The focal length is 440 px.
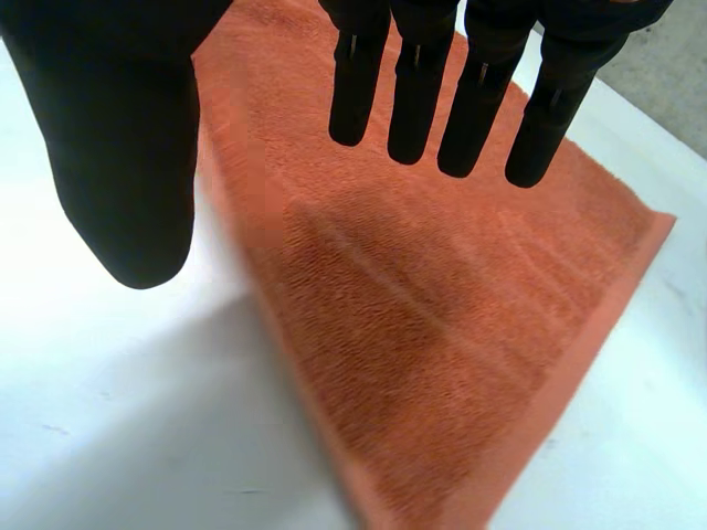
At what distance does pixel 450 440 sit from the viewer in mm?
184

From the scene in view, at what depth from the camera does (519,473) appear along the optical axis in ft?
0.608

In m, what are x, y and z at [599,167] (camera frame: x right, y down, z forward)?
(0.238, -0.090, 0.412)

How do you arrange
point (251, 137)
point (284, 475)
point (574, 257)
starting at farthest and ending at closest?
point (574, 257) > point (251, 137) > point (284, 475)

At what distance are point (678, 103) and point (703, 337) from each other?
1.444 ft

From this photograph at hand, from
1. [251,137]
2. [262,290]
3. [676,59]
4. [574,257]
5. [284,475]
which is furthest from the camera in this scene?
[676,59]

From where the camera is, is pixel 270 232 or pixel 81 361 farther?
pixel 270 232

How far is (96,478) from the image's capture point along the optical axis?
0.459 feet

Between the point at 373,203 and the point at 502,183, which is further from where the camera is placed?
the point at 502,183

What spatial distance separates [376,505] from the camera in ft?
0.524

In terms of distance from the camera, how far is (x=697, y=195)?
0.475 metres

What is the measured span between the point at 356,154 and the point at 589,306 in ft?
0.579

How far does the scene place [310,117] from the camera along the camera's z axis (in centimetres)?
28.1

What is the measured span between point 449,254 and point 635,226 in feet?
0.717

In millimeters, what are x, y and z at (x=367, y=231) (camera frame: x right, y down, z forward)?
(9, -16, 235)

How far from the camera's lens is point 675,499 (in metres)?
0.206

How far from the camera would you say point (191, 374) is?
0.544 feet

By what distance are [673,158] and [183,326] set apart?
602 millimetres

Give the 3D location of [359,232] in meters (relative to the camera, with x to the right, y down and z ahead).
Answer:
(0.005, -0.015, 0.231)

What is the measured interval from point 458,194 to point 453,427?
0.161m

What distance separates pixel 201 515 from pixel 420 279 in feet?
0.461

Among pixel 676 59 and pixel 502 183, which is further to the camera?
pixel 676 59

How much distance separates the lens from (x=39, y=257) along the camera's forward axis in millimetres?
173
